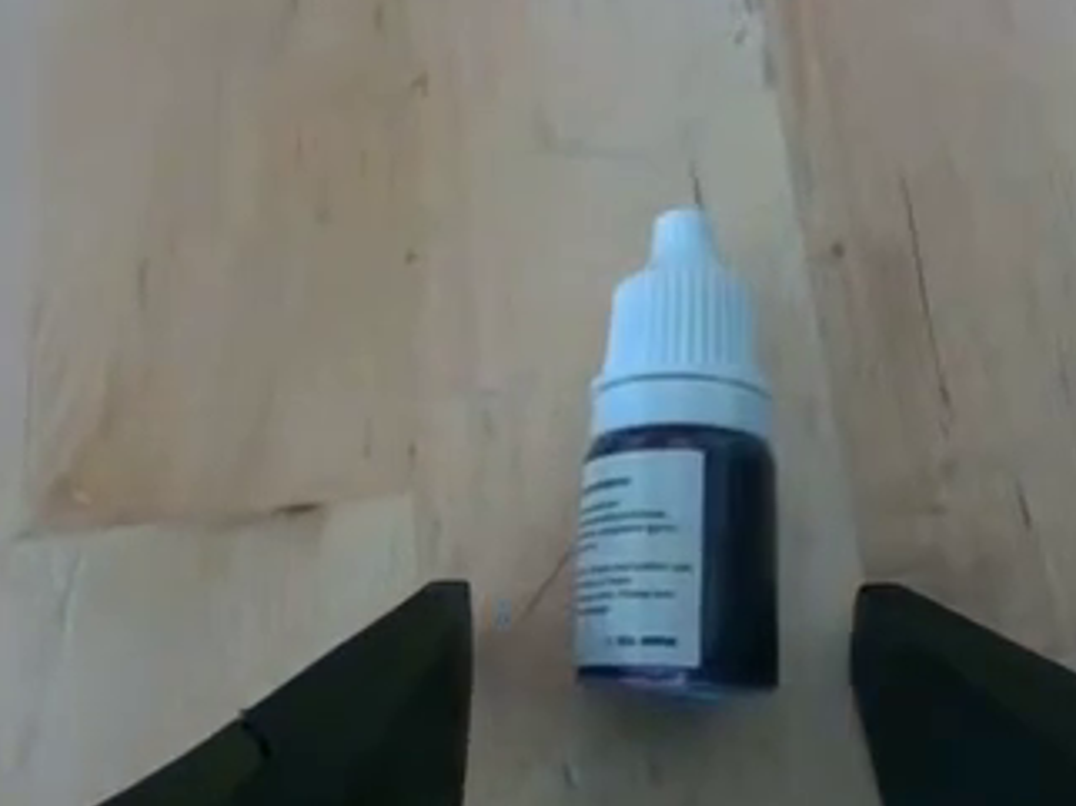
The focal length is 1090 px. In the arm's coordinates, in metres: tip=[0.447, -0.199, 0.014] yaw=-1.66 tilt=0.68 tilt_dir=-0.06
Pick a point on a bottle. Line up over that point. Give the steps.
Bottle: pixel (673, 536)
Going straight down, the gripper lands at: (667, 630)
Gap right in the picture ~ 0.000 m
Gap up in the picture ~ 0.004 m
Picture right, in the arm's axes = (cos(yaw), sin(yaw)) = (cos(-1.66), sin(-1.66)) = (-0.089, -0.996)
Picture up, in the arm's axes = (-sin(yaw), cos(yaw)) = (0.996, -0.089)
Move = gap right * picture right + gap up * picture up = 0.000 * (-0.089, -0.996) + 0.004 * (0.996, -0.089) = (0.004, 0.000) m
New position = tip + move = (0.447, -0.199) + (0.004, 0.000) = (0.451, -0.199) m
Distance to move = sqrt(0.004**2 + 0.000**2) = 0.004 m
Lined up before moving (within 0.02 m)? 0.004 < 0.02, so yes
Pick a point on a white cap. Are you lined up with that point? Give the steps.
White cap: pixel (680, 369)
Going straight down, the gripper lands at: (667, 630)
Gap right in the picture ~ 0.000 m
Gap up in the picture ~ 0.019 m
Picture right, in the arm's axes = (cos(yaw), sin(yaw)) = (cos(-1.66), sin(-1.66)) = (-0.089, -0.996)
Picture up, in the arm's axes = (-sin(yaw), cos(yaw)) = (0.996, -0.089)
Move = gap right * picture right + gap up * picture up = 0.000 * (-0.089, -0.996) + 0.019 * (0.996, -0.089) = (0.019, -0.002) m
New position = tip + move = (0.447, -0.199) + (0.019, -0.002) = (0.466, -0.201) m
Distance to move = sqrt(0.019**2 + (-0.002)**2) = 0.019 m
Lined up (within 0.02 m)? 0.019 < 0.02, so yes
